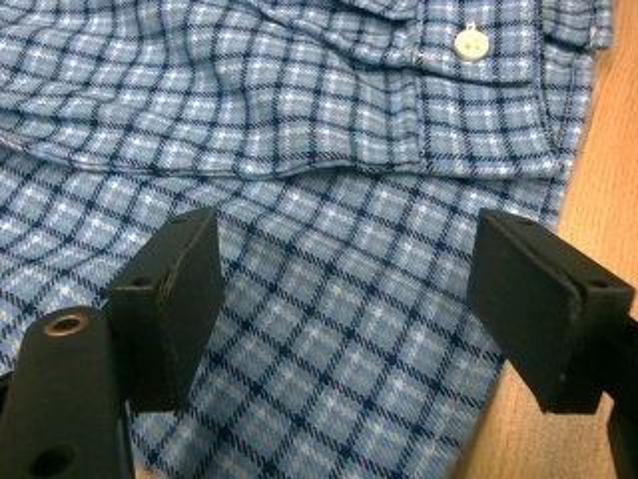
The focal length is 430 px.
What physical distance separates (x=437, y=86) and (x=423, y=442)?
0.096 meters

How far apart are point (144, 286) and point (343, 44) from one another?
0.101m

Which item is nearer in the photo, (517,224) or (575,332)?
(575,332)

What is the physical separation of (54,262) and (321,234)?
0.225 ft

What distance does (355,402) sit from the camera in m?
0.096

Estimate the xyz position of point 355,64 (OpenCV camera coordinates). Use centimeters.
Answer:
(1.2, -5.5, 13.6)

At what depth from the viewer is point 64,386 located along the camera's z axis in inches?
2.03

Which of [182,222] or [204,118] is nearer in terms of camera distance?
[182,222]

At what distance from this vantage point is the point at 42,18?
5.57 inches

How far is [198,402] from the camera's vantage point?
9.6 centimetres

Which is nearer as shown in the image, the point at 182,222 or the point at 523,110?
the point at 182,222

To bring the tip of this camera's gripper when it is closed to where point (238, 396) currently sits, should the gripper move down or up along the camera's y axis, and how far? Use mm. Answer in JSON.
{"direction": "down", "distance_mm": 33}

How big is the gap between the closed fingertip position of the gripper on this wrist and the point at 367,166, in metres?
0.022

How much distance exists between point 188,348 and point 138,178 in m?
0.063

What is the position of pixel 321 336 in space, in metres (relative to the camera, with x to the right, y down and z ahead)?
(0.001, 0.023, 0.102)

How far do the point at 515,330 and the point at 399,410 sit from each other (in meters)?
0.032

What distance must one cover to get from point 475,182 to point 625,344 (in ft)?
0.204

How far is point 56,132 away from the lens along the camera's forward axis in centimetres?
11.9

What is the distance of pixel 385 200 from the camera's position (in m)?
0.117

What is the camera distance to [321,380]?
0.098m

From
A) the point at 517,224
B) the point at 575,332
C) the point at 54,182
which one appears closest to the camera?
the point at 575,332

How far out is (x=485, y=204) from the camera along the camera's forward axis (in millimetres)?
116

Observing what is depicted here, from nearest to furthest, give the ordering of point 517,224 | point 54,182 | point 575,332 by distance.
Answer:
point 575,332 < point 517,224 < point 54,182

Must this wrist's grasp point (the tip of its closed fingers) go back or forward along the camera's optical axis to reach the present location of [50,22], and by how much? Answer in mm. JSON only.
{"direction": "forward", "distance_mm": 29}

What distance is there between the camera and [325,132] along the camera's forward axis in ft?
0.384

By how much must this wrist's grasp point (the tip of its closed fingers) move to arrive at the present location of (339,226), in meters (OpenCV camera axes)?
(-0.002, -0.005, 0.002)

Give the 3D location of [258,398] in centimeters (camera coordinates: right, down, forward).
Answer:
(-1.4, 3.6, 9.7)
